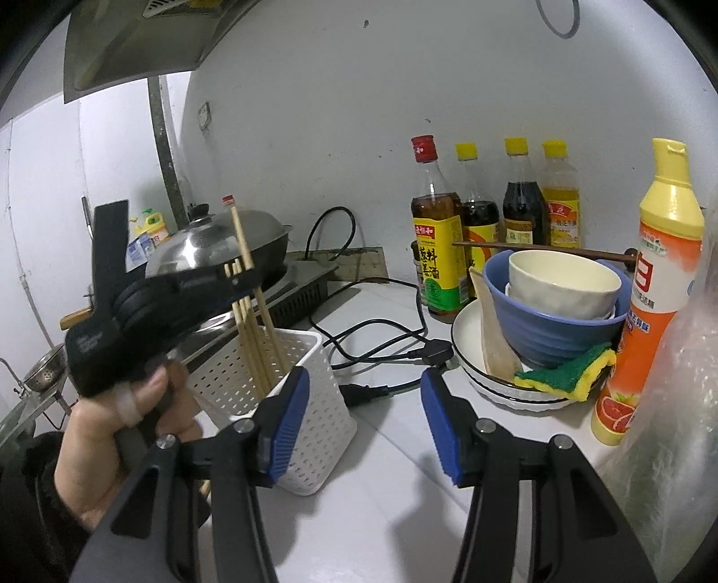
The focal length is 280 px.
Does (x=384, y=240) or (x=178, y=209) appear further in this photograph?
(x=178, y=209)

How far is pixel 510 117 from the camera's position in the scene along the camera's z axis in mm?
298

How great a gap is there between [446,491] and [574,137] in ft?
1.499

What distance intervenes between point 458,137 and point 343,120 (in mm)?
234

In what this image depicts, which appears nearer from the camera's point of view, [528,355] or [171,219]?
[528,355]

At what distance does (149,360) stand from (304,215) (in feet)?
1.908

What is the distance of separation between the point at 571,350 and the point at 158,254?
1.884ft

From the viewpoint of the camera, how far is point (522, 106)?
277 millimetres

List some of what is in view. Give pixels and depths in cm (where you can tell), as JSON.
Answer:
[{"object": "white plastered wall", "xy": [359, 112], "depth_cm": 43.3}, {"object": "bench", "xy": [385, 493], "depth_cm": 18.8}, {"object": "dark pipe", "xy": [164, 148], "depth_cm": 80.1}, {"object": "white basket", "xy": [310, 403]}, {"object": "grey range hood", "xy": [148, 40]}]

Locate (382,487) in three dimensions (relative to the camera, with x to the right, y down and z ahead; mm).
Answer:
(16, 158, 194)

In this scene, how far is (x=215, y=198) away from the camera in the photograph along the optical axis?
34.18 inches

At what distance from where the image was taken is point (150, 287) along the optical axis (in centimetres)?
11.7

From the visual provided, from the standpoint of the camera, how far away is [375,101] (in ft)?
1.326

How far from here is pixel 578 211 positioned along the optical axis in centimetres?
27.6

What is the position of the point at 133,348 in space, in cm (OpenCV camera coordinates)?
(-12.0, 2.6, 10.6)

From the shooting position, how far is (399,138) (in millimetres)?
421

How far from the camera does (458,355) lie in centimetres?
24.9

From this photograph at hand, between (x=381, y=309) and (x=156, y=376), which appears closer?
(x=156, y=376)
